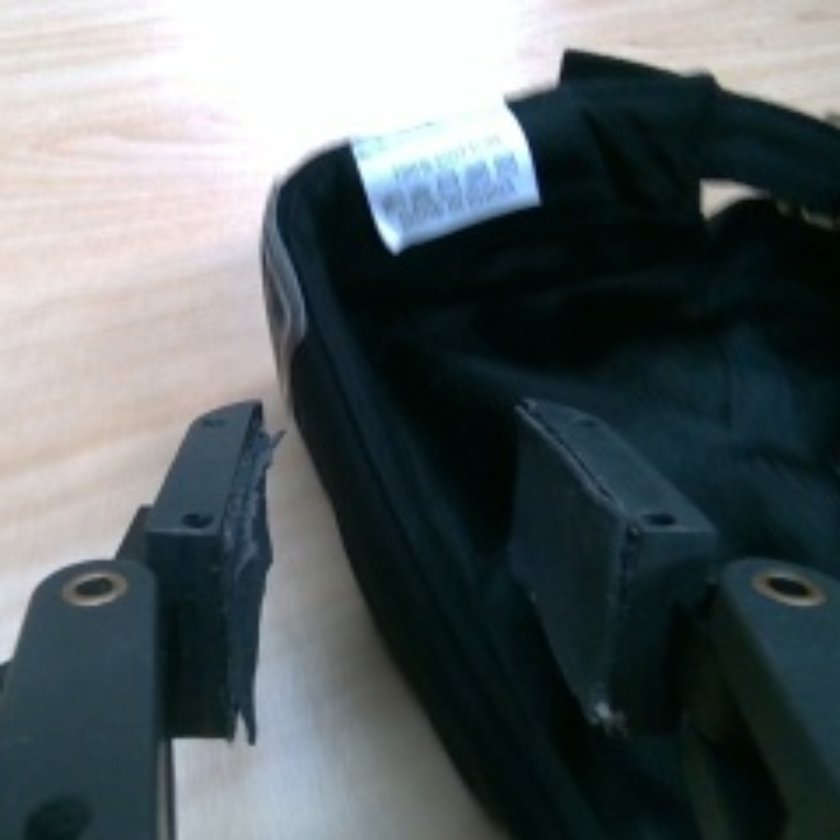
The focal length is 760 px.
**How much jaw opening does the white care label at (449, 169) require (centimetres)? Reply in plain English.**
In reality, the white care label at (449, 169) is 2 cm wide.

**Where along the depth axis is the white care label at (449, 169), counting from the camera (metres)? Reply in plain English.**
Along the camera's viewing axis, the white care label at (449, 169) is 0.13 m out.

